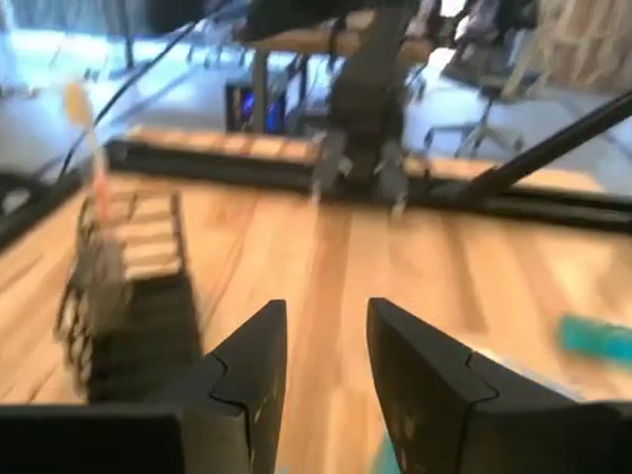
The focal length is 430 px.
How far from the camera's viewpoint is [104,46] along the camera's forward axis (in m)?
4.149

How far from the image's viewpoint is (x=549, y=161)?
1.681ft

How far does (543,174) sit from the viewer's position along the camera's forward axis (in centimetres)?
66.2

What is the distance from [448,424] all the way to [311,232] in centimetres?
43.7

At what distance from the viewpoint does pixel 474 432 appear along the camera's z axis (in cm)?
5.9

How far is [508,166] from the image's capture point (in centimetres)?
53.5

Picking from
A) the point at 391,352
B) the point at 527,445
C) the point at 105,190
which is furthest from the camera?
the point at 105,190

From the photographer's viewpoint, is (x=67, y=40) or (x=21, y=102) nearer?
(x=21, y=102)

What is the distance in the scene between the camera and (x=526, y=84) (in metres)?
2.509

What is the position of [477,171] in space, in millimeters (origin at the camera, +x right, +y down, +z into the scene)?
(243, -99, 660)

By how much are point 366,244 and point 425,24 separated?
1.828 meters

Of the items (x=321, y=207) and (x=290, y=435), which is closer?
(x=290, y=435)

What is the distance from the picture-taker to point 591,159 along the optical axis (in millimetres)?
2969

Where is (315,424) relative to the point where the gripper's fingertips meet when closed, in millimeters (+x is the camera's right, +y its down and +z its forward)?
(-5, 110, 185)

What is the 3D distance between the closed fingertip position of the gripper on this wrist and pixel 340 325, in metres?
0.274

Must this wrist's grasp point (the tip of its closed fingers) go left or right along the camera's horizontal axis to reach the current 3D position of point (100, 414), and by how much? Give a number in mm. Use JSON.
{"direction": "left", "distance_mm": 22}

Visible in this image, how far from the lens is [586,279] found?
46.4 cm

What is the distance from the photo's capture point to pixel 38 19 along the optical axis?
4187 millimetres

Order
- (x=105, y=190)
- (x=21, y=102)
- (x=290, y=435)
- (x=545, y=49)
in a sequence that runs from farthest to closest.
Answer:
(x=21, y=102)
(x=545, y=49)
(x=105, y=190)
(x=290, y=435)

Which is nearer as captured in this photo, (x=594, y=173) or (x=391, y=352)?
(x=391, y=352)

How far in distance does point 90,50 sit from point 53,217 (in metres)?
4.440

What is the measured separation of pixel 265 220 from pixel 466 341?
263 mm

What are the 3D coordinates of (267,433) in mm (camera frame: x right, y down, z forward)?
(-8, 34, 72)

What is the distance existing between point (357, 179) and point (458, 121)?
3.122 meters

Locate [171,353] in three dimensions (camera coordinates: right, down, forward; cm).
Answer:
(-10.8, 8.8, 31.3)

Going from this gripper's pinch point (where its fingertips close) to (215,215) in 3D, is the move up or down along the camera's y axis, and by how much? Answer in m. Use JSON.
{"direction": "up", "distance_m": 0.047}

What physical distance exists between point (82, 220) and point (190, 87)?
3.663 m
